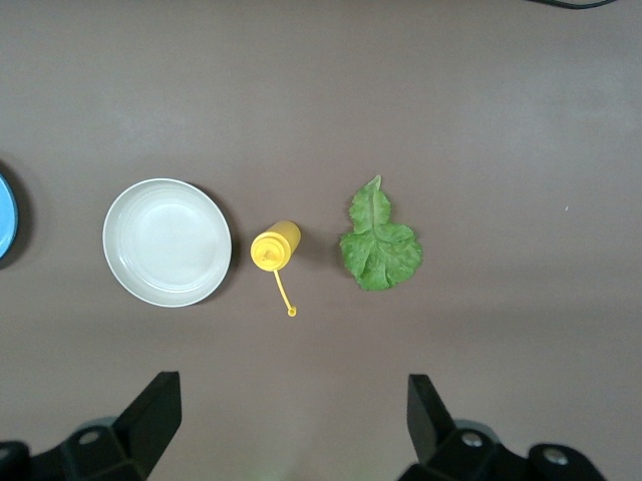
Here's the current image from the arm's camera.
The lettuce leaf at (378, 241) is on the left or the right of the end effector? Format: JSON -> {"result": "right"}
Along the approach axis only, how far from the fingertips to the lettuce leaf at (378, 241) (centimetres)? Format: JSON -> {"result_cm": 41.3}
